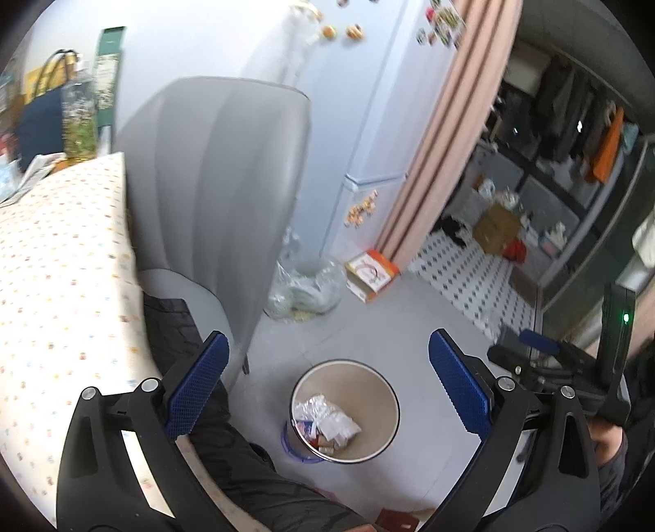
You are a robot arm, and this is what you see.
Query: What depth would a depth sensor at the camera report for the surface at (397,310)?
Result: 1.27 metres
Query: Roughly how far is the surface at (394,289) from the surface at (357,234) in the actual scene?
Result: 0.43 metres
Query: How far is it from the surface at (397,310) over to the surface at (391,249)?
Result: 0.34 metres
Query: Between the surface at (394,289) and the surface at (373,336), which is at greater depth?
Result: the surface at (394,289)
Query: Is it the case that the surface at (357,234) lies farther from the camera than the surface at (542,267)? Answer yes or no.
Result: no
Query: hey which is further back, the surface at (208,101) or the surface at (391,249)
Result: the surface at (391,249)
